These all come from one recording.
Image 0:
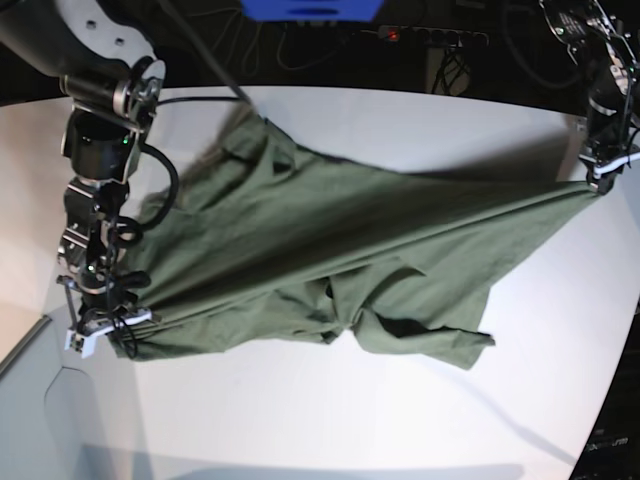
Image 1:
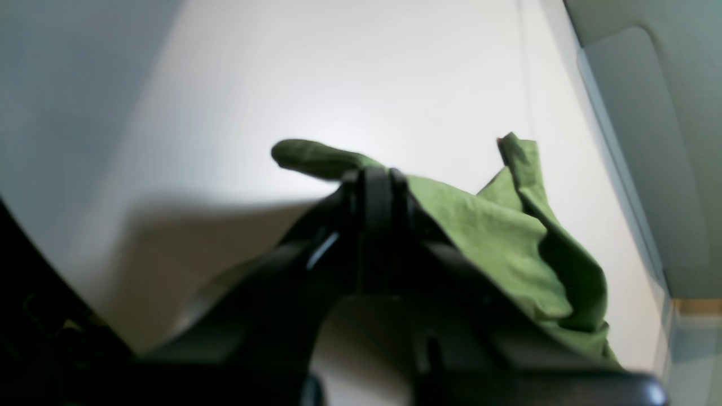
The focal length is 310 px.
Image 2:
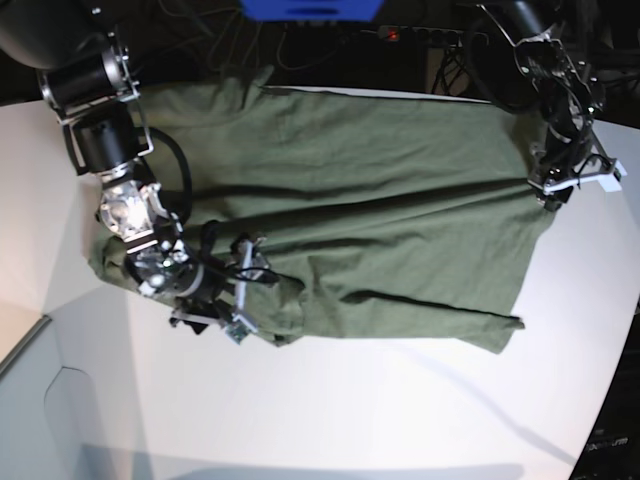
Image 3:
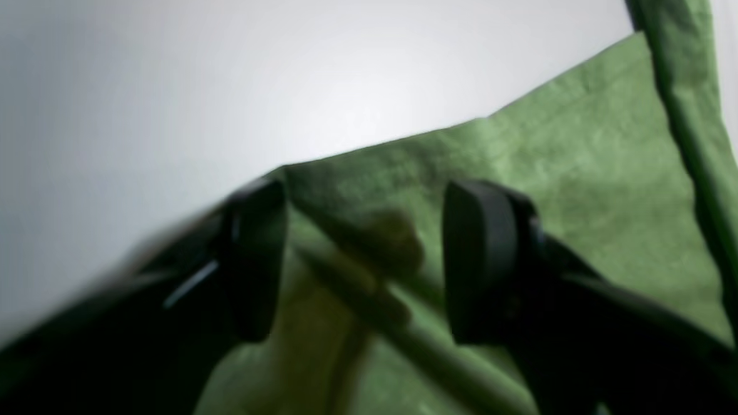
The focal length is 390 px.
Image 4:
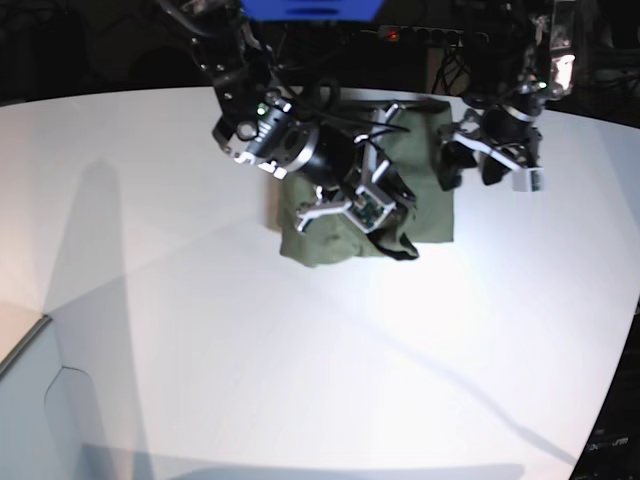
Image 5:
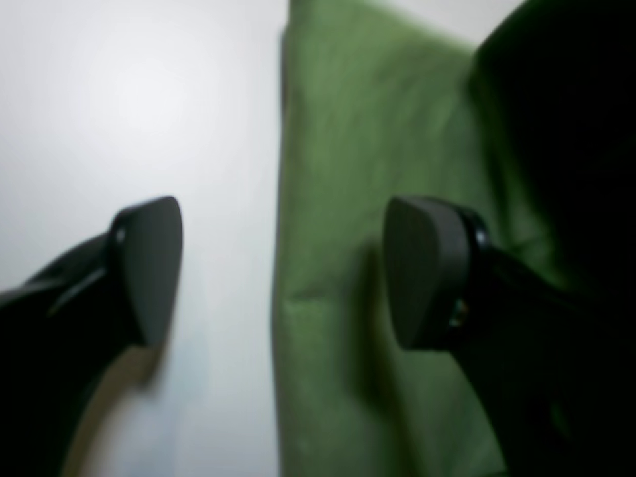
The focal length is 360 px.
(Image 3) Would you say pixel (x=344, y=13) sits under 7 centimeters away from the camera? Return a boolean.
false
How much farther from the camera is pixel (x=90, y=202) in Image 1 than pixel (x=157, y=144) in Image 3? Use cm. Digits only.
2.2
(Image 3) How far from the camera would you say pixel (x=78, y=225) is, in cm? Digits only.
10.4
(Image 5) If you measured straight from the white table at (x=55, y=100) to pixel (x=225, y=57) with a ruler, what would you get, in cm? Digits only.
6.1
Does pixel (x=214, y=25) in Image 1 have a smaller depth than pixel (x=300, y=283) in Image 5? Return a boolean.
false
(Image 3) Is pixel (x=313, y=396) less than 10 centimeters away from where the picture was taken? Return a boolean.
false
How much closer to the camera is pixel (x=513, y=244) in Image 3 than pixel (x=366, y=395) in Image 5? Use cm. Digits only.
3.7
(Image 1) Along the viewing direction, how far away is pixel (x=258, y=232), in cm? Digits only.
17.9
